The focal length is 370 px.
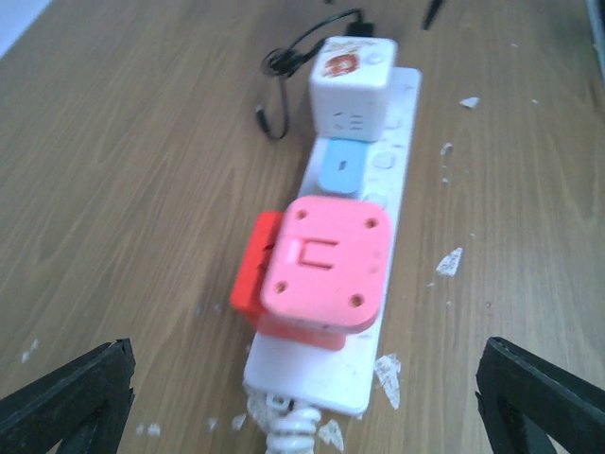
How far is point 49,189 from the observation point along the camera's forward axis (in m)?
0.363

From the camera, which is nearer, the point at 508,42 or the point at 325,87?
the point at 325,87

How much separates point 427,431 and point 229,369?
137mm

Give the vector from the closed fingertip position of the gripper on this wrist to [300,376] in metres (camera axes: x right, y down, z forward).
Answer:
(-0.001, 0.054, 0.130)

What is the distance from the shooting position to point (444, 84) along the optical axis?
37.5 centimetres

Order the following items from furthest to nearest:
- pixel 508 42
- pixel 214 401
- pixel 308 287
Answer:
pixel 508 42 → pixel 214 401 → pixel 308 287

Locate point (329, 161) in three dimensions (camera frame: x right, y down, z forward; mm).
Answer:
(19, -47, 251)

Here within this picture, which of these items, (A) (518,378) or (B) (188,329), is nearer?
(A) (518,378)

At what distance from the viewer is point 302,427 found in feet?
0.707

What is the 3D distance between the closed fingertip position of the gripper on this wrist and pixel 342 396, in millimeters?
140

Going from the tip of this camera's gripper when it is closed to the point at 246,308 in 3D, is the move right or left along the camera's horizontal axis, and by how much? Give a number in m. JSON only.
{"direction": "left", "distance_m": 0.029}

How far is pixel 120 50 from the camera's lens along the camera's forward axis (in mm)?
463

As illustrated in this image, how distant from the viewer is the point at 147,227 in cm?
32.8

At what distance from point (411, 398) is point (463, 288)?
3.45 inches

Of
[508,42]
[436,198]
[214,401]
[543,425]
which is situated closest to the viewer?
[543,425]

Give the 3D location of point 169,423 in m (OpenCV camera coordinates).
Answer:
(-0.089, 0.130, 0.249)

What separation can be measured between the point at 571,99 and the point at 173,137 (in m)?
0.390

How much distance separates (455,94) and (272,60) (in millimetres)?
184

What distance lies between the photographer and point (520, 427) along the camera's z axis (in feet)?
0.266

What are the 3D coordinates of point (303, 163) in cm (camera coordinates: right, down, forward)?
(0.3, -6.3, 34.4)

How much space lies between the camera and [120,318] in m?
0.289

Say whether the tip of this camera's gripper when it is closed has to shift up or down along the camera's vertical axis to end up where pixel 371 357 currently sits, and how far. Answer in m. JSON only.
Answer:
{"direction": "down", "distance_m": 0.043}

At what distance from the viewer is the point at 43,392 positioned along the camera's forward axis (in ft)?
0.214

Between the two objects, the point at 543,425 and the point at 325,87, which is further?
the point at 325,87

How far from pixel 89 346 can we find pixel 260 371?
14.6 centimetres

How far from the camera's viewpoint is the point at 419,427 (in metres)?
0.232

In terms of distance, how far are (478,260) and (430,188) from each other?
73 mm
